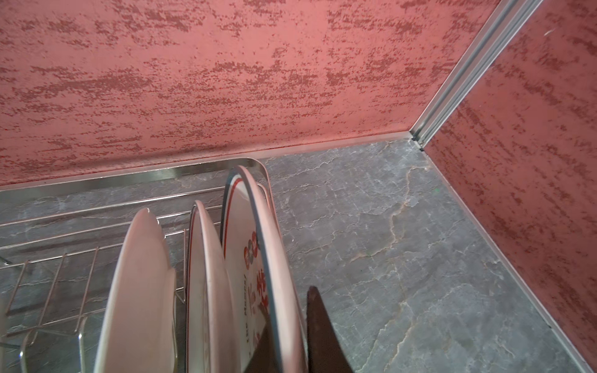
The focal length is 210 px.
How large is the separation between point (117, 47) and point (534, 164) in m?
0.557

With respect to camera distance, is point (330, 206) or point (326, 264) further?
point (330, 206)

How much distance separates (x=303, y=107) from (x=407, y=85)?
19.3 centimetres

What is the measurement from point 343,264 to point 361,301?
0.044 m

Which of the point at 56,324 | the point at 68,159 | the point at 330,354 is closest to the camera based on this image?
the point at 330,354

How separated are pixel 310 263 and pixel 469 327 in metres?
0.204

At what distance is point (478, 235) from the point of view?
327 millimetres

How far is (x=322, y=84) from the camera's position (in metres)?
0.316

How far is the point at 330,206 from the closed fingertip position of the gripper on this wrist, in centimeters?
23.6

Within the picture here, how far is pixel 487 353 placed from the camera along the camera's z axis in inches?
9.54

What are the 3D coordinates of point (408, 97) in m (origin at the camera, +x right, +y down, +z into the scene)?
(0.214, -0.149, 0.396)

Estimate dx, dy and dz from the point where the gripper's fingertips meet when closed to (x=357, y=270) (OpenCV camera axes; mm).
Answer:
(84, 59, 182)

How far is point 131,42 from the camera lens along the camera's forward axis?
0.210 m

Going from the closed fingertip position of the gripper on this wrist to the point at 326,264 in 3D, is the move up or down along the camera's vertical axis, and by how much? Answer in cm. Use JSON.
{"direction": "down", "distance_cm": 5.2}

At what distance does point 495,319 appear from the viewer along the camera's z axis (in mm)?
263

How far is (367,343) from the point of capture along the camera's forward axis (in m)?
0.234

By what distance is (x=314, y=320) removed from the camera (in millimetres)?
74

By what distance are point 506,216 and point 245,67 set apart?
474 millimetres

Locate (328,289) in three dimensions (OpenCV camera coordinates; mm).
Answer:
(41, 125, 259)

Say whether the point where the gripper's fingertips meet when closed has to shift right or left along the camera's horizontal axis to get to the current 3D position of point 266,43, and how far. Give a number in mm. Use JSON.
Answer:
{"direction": "left", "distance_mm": 33}

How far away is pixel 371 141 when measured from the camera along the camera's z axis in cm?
41.1

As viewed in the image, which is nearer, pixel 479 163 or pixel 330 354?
pixel 330 354

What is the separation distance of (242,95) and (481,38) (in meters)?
0.377

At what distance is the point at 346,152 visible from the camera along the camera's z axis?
0.389 m

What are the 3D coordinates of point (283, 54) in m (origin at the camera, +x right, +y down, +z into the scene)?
(-0.014, -0.149, 0.263)

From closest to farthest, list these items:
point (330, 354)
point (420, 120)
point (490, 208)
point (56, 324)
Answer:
point (330, 354)
point (56, 324)
point (490, 208)
point (420, 120)

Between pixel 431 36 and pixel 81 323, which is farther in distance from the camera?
pixel 431 36
